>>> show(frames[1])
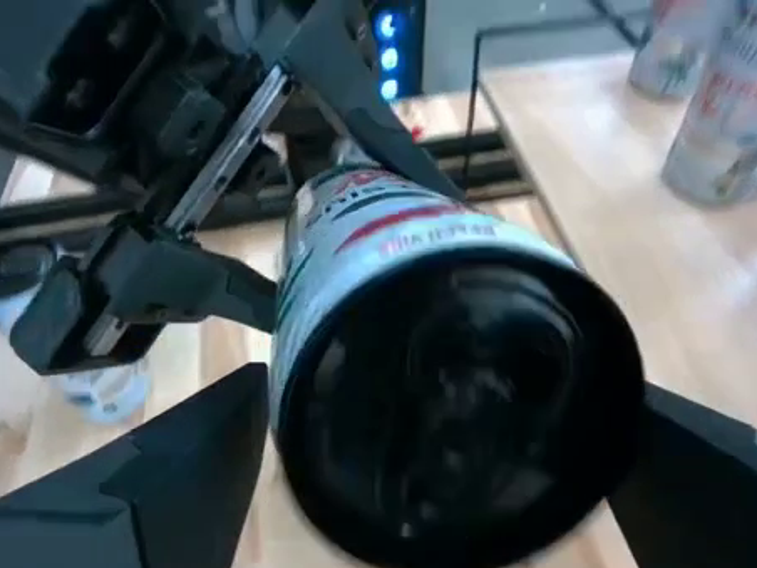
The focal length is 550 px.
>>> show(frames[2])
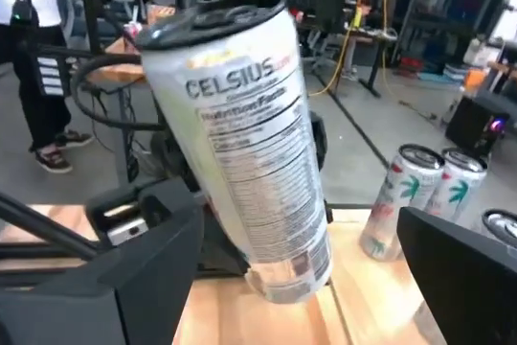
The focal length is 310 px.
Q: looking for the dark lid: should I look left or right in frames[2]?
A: Right
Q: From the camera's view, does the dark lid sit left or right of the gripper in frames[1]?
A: Left
